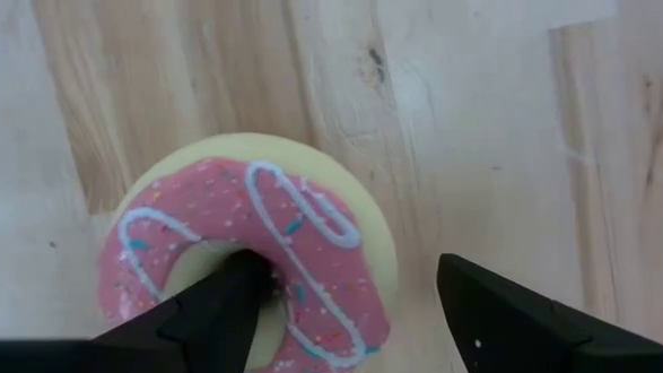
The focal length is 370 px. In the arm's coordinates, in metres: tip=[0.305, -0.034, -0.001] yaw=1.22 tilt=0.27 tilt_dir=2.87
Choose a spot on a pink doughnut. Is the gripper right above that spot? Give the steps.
Pink doughnut: pixel (325, 269)
Going straight down, the gripper lands at: (352, 266)
Error right in the image ≈ -0.008 m
Error up in the image ≈ 0.005 m
Image right, in the arm's axes = (cos(yaw), sin(yaw)) = (cos(1.22), sin(1.22)) = (0.344, 0.939)
Image up, in the arm's axes = (-sin(yaw), cos(yaw)) = (-0.939, 0.344)
Move = error right × image right + error up × image up = -0.008 × (0.344, 0.939) + 0.005 × (-0.939, 0.344) = (-0.007, -0.006) m
New position = tip + move = (0.305, -0.034) + (-0.007, -0.006) = (0.298, -0.040) m
Distance to move = √((-0.007)² + (-0.006)²) = 0.009 m
Lined up (within 0.02 m)? 0.009 < 0.02, so yes
